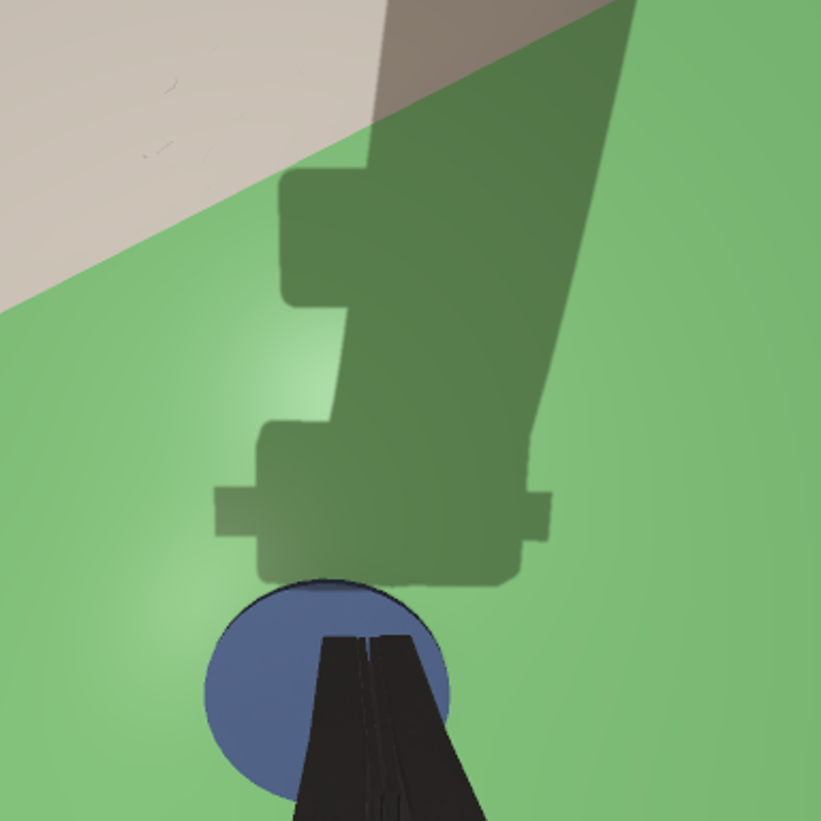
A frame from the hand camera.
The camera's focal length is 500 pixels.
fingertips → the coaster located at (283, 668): 0.09 meters
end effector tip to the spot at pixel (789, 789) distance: 0.22 meters
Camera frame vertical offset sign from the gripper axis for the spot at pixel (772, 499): up
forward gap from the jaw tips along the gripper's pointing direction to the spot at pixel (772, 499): 0.07 meters
